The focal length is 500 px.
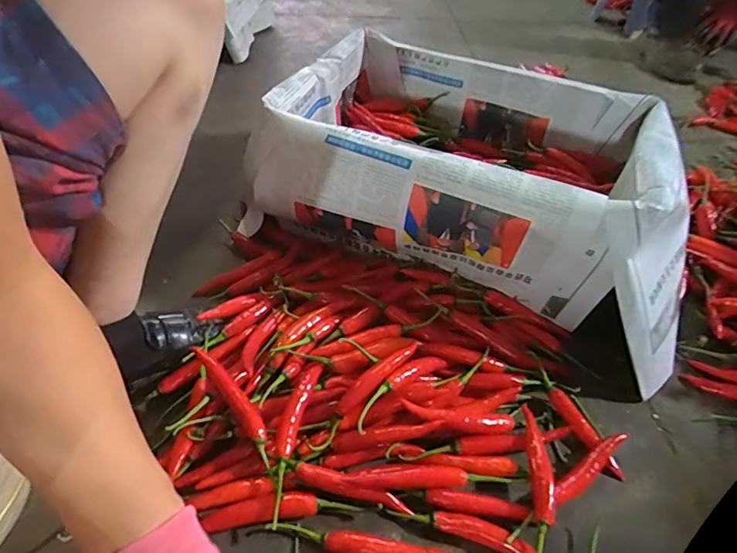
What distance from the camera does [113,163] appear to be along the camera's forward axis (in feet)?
1.190

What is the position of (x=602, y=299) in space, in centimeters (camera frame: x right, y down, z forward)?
(26.6, 2.6, 56.5)

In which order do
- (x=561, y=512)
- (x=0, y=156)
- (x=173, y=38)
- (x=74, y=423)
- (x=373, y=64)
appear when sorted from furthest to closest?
(x=373, y=64)
(x=561, y=512)
(x=173, y=38)
(x=74, y=423)
(x=0, y=156)

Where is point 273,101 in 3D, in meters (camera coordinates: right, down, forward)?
(-0.119, -0.221, 0.628)

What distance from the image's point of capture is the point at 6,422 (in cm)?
28.9

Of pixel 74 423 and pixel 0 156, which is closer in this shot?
pixel 0 156

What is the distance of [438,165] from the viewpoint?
1.764 ft

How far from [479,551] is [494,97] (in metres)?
0.612

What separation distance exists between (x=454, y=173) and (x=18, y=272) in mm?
398

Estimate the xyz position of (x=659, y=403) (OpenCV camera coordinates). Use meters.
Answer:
(0.350, 0.153, 0.599)

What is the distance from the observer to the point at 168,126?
1.238 ft

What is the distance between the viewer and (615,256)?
0.511m

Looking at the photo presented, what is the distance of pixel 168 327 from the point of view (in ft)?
1.803

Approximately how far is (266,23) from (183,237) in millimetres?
990

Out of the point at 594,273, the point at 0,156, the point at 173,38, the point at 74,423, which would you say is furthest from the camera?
the point at 594,273

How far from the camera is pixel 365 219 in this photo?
1.954 feet

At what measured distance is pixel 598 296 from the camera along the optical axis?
566mm

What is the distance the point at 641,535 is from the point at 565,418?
12.8 cm

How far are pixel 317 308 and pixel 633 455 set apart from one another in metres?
0.391

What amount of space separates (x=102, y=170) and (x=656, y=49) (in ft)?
4.604

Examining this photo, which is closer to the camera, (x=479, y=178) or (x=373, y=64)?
(x=479, y=178)

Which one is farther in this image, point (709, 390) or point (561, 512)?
point (709, 390)

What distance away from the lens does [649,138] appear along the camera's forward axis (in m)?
0.605
